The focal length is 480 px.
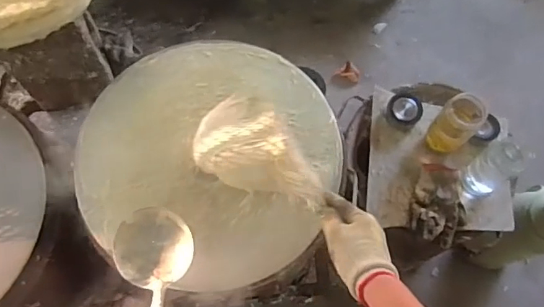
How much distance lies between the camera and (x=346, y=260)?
581 mm

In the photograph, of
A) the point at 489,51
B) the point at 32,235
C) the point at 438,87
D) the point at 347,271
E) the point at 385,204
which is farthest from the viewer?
the point at 489,51

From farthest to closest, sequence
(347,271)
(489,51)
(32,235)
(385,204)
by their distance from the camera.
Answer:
(489,51) → (385,204) → (32,235) → (347,271)

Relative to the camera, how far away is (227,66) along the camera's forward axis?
77.8cm

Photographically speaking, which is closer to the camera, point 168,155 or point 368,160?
point 168,155

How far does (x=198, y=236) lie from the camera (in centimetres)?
66.3

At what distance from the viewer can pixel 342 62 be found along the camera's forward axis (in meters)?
1.72

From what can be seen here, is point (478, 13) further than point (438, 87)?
Yes

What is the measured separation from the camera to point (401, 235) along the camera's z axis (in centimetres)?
99.0

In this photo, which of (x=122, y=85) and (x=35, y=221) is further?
(x=122, y=85)

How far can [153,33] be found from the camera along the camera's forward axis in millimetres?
1837

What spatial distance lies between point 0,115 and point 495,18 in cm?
159.7

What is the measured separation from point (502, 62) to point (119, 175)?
1.48 meters

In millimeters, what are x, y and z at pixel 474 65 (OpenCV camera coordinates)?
(737, -321, 1757)

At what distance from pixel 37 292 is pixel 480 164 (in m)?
0.89

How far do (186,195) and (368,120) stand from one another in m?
0.54

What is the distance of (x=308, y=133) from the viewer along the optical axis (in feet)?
2.39

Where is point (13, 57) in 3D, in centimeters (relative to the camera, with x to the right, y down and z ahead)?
(-53.1, -19.7, 98.4)

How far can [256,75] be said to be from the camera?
777 millimetres

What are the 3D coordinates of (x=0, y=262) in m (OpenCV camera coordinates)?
(-0.388, 0.155, 0.686)

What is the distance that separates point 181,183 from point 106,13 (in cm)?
128.3

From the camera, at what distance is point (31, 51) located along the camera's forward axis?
1007mm

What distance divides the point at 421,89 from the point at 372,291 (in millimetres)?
719
